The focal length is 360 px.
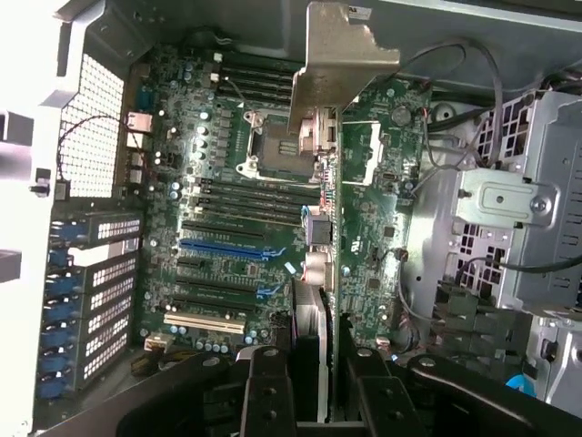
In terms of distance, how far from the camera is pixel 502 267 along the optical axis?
318mm

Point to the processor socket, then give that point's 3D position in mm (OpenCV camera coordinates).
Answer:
(277, 147), at (-13, -80, 379)

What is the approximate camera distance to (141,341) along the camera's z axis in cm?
39.4

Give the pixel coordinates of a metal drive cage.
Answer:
(509, 209)

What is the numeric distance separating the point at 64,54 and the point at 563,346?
446 millimetres

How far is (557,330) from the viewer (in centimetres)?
30.0

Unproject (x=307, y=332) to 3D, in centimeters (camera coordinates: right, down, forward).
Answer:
(0.6, 3.9, 12.7)

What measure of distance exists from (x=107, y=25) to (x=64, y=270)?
0.616 feet

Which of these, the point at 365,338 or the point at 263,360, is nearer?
the point at 263,360

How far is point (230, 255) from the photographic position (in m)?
0.387

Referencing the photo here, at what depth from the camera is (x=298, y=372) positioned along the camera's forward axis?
11.9 centimetres

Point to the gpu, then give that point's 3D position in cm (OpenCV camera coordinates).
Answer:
[372, 209], at (8.9, -1.4, 38.5)

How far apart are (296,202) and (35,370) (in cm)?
26.0

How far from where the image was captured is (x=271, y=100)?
375 mm

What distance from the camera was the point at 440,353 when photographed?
1.088 feet

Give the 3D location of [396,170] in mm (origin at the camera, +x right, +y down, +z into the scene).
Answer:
(114, -56, 383)

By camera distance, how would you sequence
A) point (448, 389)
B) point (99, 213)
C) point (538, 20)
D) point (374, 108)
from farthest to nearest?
point (374, 108) → point (99, 213) → point (538, 20) → point (448, 389)

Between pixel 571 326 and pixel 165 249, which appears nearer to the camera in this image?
pixel 571 326

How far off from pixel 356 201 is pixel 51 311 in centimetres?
29.0

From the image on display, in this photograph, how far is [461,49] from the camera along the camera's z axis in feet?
0.974

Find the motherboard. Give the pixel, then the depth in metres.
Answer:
(228, 182), 0.378 metres
